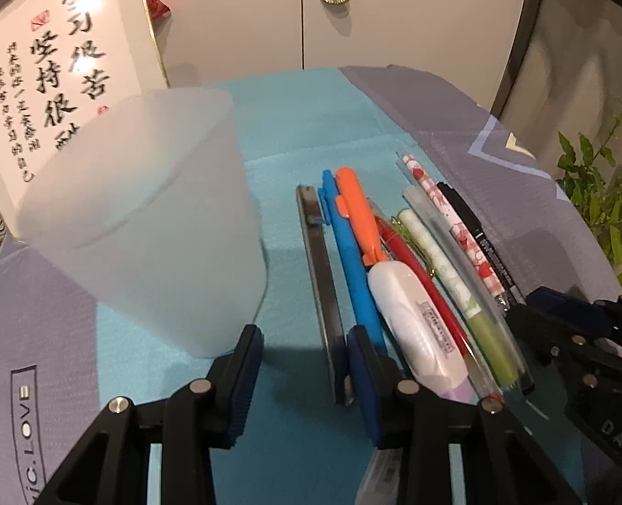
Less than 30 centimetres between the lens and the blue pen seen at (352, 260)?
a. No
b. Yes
b. Yes
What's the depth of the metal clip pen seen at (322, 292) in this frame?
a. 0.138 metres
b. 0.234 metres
a. 0.138 metres
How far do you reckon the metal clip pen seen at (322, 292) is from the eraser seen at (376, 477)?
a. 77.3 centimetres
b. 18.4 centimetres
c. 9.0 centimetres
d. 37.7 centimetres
c. 9.0 centimetres
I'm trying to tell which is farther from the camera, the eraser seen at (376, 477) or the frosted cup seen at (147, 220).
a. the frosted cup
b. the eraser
b. the eraser
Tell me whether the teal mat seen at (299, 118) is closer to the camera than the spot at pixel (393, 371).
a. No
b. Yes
a. No
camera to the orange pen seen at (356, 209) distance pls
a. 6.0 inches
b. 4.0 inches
a. 6.0 inches
